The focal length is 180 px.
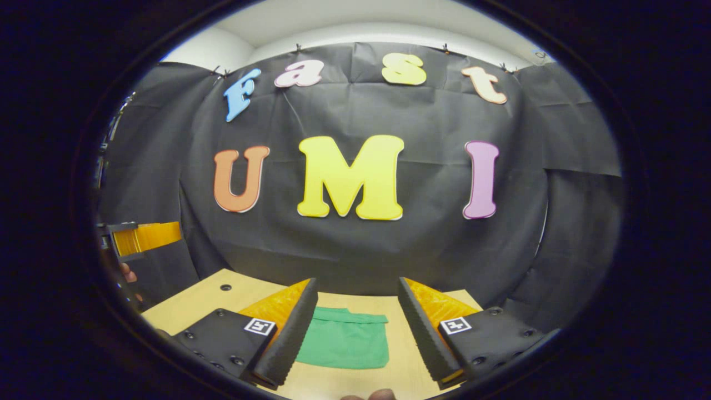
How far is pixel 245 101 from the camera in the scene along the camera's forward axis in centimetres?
53.9

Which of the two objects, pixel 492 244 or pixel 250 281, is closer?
pixel 492 244

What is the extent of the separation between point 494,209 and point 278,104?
0.950m

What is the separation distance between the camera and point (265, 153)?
0.581 metres

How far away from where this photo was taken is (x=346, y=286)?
590mm

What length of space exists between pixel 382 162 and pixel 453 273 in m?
0.522

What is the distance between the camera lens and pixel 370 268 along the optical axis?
1.860 ft

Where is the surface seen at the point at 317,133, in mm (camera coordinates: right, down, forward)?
(-135, -281, 558)

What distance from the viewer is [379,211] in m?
0.540

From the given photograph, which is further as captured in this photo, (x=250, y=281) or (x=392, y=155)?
(x=250, y=281)

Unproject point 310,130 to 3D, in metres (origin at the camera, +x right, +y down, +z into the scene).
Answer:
(-0.162, -0.294, 0.561)

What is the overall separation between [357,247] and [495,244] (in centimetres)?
52.5

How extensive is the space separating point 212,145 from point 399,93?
80.4 cm

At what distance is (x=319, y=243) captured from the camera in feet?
1.862

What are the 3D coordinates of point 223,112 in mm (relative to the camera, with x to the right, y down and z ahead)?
(-602, -472, 520)

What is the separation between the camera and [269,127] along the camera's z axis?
1.902ft

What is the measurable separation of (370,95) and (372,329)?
891 mm

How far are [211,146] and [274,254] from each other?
58.9cm

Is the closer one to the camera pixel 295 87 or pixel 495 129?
pixel 495 129

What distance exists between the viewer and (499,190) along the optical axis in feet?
1.607

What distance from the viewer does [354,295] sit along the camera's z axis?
59.6cm
